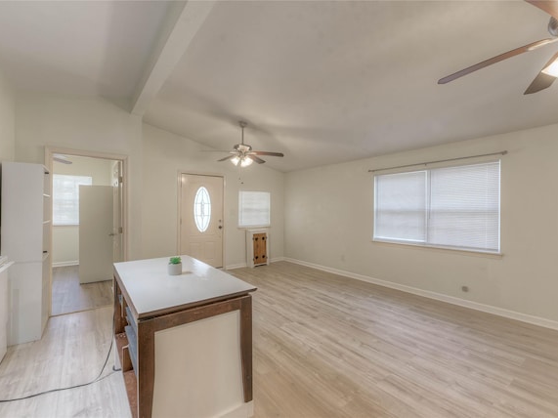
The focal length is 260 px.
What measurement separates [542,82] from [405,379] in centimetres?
238

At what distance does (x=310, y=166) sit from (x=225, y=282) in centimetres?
454

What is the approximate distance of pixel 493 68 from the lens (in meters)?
2.25

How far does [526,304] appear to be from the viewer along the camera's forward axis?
3191mm

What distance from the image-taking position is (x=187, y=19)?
6.13ft

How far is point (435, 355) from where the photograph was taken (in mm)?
2462

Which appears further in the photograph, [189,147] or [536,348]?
[189,147]

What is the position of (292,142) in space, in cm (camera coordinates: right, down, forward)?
(24, -120, 462)

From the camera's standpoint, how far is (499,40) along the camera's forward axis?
197 centimetres

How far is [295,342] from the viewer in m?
2.68

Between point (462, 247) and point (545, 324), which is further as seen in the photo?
point (462, 247)

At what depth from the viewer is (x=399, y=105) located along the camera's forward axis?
9.80 feet

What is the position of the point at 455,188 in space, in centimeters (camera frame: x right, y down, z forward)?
(259, -31, 380)

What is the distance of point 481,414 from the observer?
1.76 m

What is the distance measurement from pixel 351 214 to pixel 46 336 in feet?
15.8

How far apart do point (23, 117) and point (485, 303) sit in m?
6.36

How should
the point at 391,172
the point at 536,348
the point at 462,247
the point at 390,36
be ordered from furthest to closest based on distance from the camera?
the point at 391,172 > the point at 462,247 > the point at 536,348 > the point at 390,36

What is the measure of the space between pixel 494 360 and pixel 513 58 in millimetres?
2634

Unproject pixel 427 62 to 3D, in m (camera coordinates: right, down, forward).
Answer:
(1.30, -1.28, 2.27)

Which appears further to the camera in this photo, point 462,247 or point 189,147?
point 189,147

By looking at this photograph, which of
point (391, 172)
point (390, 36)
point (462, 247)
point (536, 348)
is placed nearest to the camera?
point (390, 36)

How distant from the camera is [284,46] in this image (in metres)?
2.27

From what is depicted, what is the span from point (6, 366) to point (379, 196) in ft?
17.1
